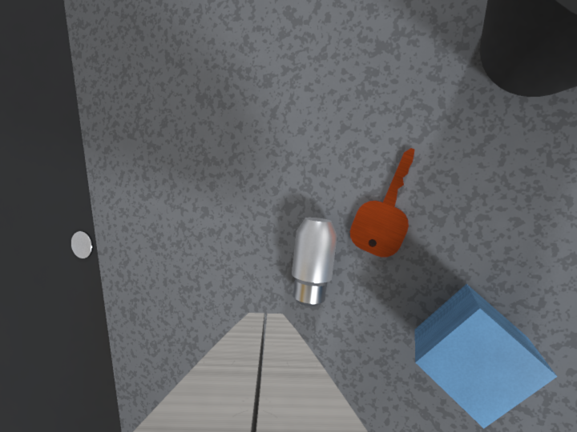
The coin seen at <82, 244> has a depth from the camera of 0.239 m.
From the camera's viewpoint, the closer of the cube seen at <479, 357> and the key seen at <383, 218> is the cube.
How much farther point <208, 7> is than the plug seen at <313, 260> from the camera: 0.029 m.
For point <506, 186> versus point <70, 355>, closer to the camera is point <506, 186>.
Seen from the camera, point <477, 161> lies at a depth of 0.155 m.
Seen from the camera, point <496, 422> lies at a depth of 0.162 m.
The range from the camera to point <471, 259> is 0.159 m.
